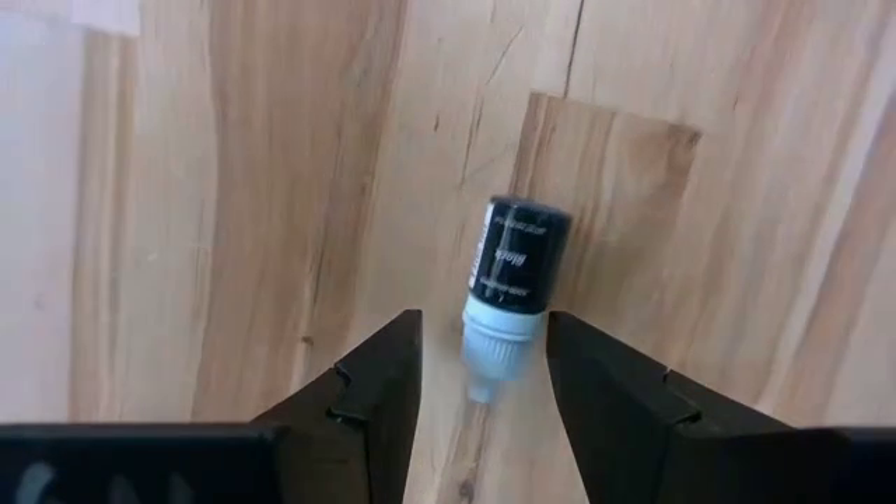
Q: which direction should the robot hand go, and how much, to face the small dark bottle at (x=511, y=273) straight on
Answer in cm. Roughly is fine.
A: 0cm right, then 2cm up
Q: What is the depth value of the small dark bottle at (x=511, y=273) (cm)? Roughly is fine.
A: 10cm
